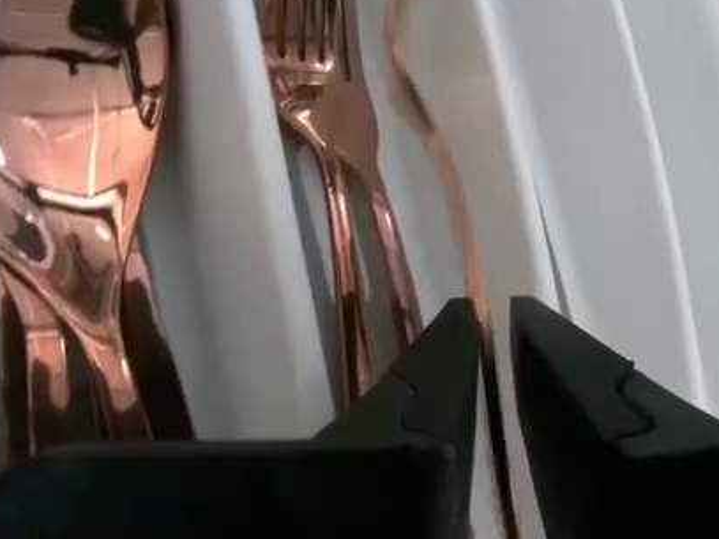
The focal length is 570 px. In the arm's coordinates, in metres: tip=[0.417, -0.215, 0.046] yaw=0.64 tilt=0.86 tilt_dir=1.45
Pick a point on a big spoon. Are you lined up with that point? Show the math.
Big spoon: at (46, 98)
Spot straight below the gripper: (389, 333)
Error right in the picture ≈ -0.074 m
Error up in the picture ≈ 0.033 m
Picture right, in the arm's axes = (cos(yaw), sin(yaw)) = (cos(0.64), sin(0.64)) = (0.802, 0.597)
Picture up, in the arm's axes = (-sin(yaw), cos(yaw)) = (-0.597, 0.802)
Move = error right · picture right + error up · picture up = -0.074 · (0.802, 0.597) + 0.033 · (-0.597, 0.802) = (-0.079, -0.018) m
Target = tip + move = (0.417, -0.215) + (-0.079, -0.018) = (0.338, -0.233) m
Distance to move = √((-0.079)² + (-0.018)²) = 0.081 m
Lined up (within 0.02 m)? 0.081 ≥ 0.02, so no
